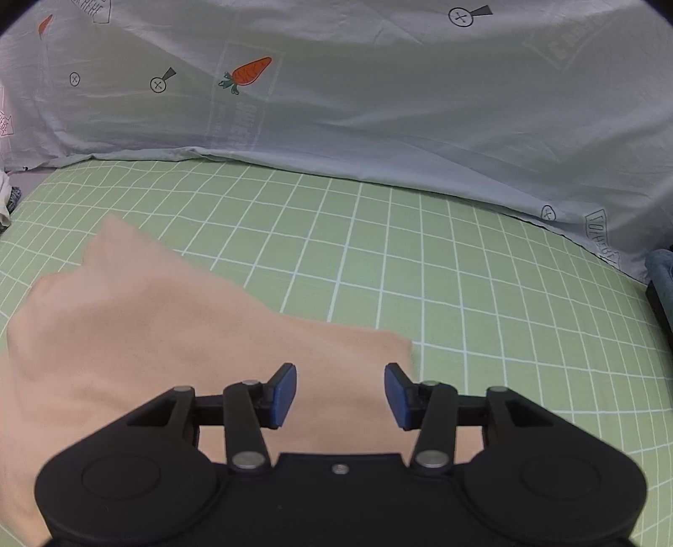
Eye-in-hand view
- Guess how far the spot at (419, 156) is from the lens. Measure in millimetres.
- Roughly 382 mm from the viewpoint.
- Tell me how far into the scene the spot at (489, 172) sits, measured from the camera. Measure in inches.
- 14.8 in.
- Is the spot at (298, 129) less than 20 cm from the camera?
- No
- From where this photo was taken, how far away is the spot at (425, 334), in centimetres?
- The spot at (425, 334) sits about 24.9 cm away.
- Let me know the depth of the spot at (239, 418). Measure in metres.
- The spot at (239, 418) sits about 0.072 m away.
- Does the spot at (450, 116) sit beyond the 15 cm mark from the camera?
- Yes
